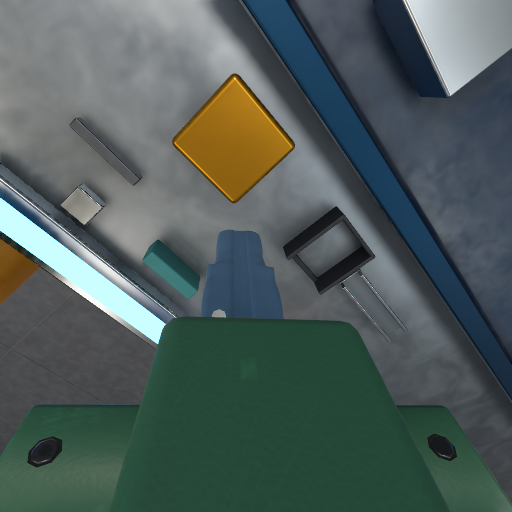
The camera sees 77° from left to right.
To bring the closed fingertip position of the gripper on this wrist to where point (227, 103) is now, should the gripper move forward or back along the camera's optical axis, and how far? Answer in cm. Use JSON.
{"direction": "forward", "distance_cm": 12.6}

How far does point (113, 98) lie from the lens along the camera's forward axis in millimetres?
343

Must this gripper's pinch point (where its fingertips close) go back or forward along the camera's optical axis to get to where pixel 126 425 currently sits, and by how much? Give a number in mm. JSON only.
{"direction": "back", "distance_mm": 113}

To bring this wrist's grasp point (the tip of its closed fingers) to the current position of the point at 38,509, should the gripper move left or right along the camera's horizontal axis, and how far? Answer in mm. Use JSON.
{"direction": "left", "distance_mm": 21}

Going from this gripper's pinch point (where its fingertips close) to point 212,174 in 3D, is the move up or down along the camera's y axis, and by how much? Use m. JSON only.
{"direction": "up", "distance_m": 0.077}

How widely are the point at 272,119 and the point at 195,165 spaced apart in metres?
0.09

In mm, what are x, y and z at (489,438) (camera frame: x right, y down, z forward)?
(505, 395, 690)

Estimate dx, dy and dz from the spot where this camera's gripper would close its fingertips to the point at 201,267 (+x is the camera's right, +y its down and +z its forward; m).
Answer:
(-0.067, 0.022, 0.278)

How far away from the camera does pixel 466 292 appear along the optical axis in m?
0.42

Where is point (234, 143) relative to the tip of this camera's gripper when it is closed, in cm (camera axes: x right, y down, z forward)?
(-1.2, -10.4, 14.3)

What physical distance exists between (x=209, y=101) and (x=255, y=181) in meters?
0.09

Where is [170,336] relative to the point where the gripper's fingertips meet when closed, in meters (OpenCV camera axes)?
(-0.003, 0.017, -0.123)

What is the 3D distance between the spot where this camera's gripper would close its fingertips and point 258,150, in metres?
0.18

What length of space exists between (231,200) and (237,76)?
0.12 m

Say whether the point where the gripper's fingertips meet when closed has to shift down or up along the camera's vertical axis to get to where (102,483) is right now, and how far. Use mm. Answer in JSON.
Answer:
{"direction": "down", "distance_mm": 40}

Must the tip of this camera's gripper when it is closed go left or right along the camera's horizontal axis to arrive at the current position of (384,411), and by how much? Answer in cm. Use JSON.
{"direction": "right", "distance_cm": 2.4}

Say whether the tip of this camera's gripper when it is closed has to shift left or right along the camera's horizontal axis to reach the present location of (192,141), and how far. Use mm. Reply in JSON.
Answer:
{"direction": "left", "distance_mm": 52}

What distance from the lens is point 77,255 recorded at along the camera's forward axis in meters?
0.40

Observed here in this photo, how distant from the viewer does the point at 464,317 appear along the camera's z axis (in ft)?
1.44

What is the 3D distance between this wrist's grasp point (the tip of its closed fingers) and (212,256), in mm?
276
